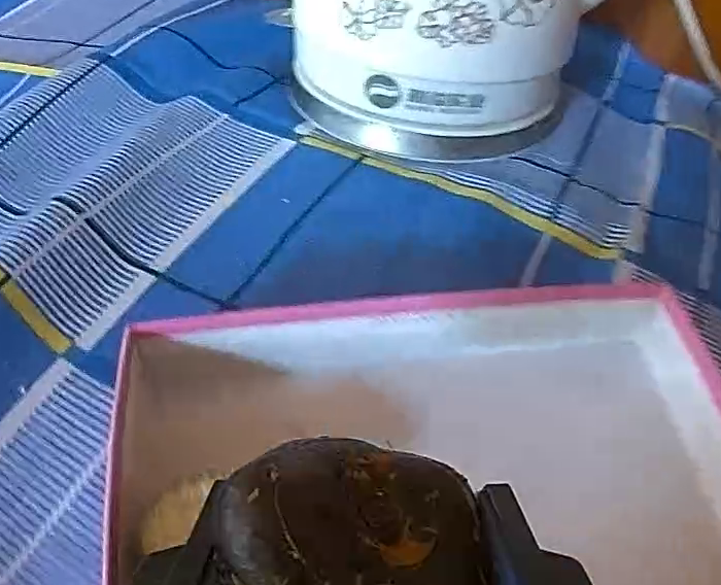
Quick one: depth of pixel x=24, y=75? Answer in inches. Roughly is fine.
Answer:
14 inches.
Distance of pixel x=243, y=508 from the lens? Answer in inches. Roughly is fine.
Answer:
4 inches.
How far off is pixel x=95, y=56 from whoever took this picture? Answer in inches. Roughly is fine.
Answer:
13 inches.
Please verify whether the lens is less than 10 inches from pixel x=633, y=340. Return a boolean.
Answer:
True
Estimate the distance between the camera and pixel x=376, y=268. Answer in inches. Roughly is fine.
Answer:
10 inches.
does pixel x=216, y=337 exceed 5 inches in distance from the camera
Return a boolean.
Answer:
True
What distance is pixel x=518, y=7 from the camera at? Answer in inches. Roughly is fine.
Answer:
10 inches.
